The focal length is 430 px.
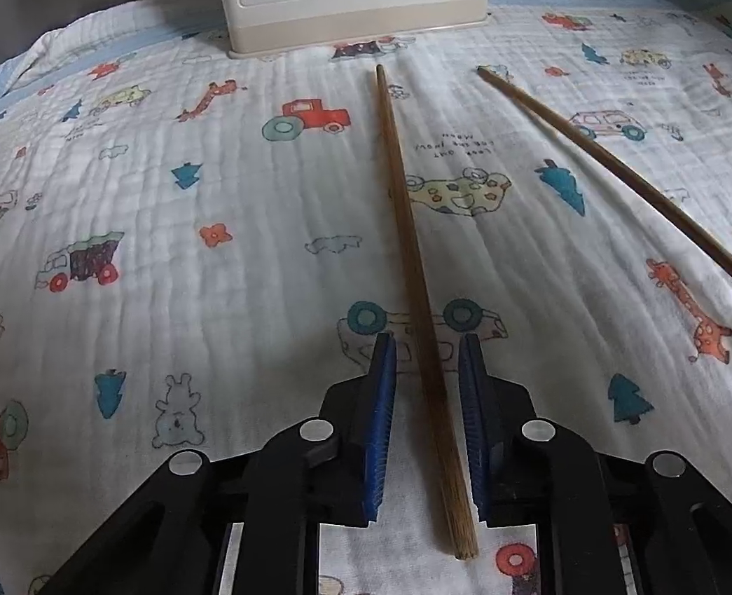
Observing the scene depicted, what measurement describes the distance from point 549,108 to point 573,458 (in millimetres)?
197

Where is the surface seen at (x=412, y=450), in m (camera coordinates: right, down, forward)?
(0.013, 0.046, 0.123)

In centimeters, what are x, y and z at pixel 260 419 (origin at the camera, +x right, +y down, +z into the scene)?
(-3.4, 3.9, 13.2)

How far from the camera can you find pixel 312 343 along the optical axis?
144mm

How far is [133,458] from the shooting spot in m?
0.125

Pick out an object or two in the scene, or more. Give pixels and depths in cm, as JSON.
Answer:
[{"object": "white quilted cloth", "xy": [142, 176], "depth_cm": 19.3}]

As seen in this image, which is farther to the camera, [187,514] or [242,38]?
[242,38]

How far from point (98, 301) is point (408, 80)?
195 millimetres

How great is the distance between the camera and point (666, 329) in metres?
0.134

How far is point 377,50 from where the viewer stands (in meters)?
0.240

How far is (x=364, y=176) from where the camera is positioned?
0.182m

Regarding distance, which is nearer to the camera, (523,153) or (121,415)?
(121,415)

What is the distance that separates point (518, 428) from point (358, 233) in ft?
0.347

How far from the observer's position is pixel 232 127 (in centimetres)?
20.7

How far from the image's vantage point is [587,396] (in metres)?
0.125

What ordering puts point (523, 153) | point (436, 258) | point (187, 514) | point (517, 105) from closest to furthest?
point (187, 514), point (436, 258), point (523, 153), point (517, 105)

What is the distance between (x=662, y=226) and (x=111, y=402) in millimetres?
237

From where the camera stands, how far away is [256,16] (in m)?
0.228
